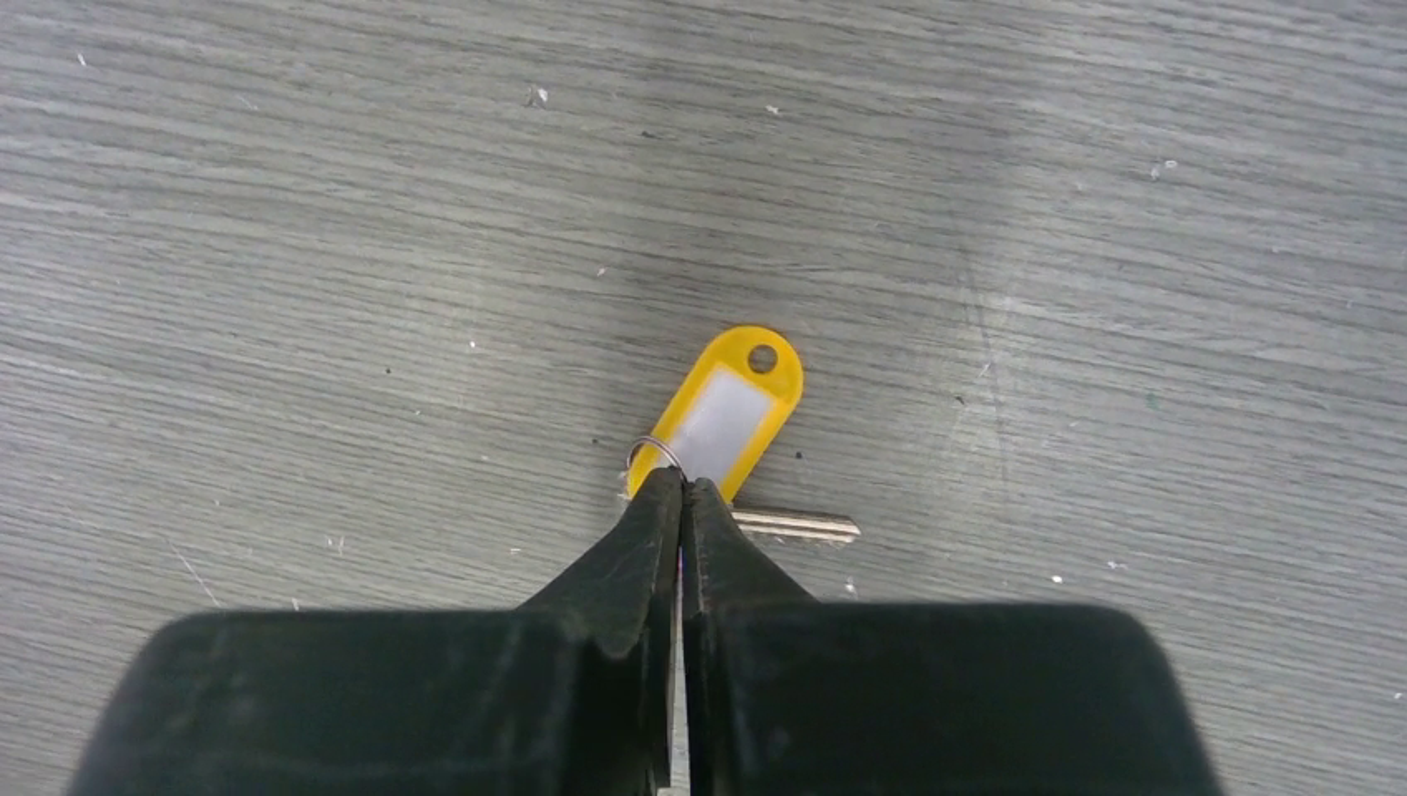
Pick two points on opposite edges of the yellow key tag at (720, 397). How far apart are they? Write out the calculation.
Real size ≈ 2.2 cm
Opposite edges: (687, 375), (775, 434)
Size in pixels = sqrt((775 - 687)^2 + (434 - 375)^2) = 106 px
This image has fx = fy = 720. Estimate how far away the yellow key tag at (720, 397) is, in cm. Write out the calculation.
Distance from the camera = focal length * real size / size in pixels = 720 * 2.2 / 106 = 14.9 cm
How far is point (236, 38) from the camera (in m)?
0.141
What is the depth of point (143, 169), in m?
0.151
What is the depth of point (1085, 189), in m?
0.134
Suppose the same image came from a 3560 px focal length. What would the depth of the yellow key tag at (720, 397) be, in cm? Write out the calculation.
Distance from the camera = focal length * real size / size in pixels = 3560 * 2.2 / 106 = 73.9 cm
